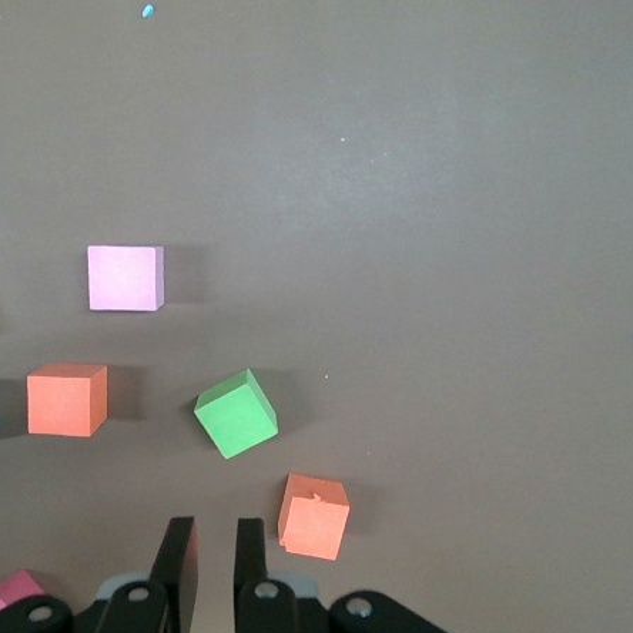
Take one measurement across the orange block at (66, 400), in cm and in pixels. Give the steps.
True size ≈ 7.4 cm
Endpoints: (29, 400), (106, 400)
Apparent size = 106 − 29 = 77 px
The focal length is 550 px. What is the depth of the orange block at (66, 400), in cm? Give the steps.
Depth = focal length × true size ÷ apparent size = 550 × 7.4 ÷ 77 = 52.9 cm
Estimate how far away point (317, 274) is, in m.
0.569
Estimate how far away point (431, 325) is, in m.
0.578
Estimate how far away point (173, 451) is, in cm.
60.7
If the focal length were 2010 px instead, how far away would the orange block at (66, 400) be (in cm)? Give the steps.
Depth = focal length × true size ÷ apparent size = 2010 × 7.4 ÷ 77 = 193.2 cm
